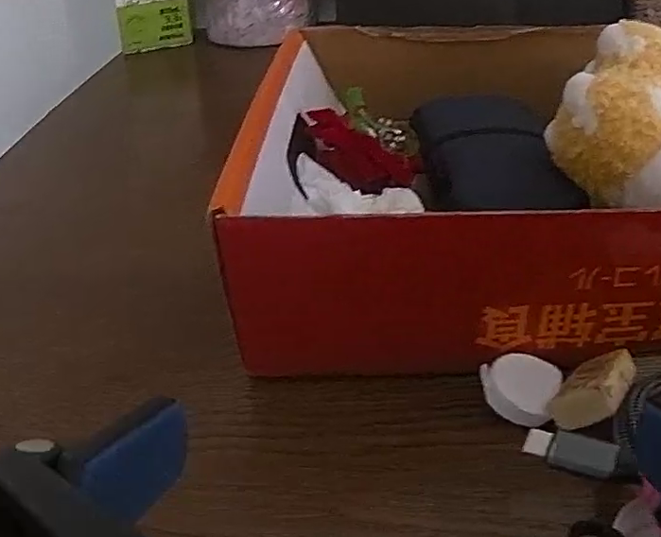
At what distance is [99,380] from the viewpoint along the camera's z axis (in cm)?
27.8

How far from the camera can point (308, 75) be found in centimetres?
39.4

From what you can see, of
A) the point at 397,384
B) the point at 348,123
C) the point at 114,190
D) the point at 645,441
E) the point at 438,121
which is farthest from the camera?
the point at 114,190

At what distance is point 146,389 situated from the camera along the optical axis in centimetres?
27.2

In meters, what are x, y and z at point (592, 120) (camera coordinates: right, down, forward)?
(0.112, -0.064, 0.285)

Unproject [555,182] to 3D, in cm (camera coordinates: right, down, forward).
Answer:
(10.5, -4.0, 31.8)

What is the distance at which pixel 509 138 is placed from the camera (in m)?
0.351

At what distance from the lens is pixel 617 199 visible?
29.4 centimetres

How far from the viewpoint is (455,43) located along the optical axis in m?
0.409

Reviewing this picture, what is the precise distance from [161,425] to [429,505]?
0.384 ft

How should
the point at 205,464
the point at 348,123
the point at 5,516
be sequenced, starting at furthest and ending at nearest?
the point at 348,123 → the point at 205,464 → the point at 5,516

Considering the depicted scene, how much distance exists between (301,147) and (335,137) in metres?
0.017

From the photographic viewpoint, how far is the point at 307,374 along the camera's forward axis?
0.266 meters

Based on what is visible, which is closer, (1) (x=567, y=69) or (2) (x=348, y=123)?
(2) (x=348, y=123)

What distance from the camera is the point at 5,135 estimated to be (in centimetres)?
86.5

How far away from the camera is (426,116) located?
393 millimetres

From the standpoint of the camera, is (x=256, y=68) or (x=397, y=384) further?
(x=256, y=68)

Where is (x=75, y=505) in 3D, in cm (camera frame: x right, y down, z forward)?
(-3.2, 3.0, 8.1)

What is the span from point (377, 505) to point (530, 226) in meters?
0.102

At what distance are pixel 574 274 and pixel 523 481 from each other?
0.234ft

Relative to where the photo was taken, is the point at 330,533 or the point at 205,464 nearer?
the point at 330,533

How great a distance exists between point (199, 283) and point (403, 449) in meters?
0.139

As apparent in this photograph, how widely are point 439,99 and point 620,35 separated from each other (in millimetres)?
126
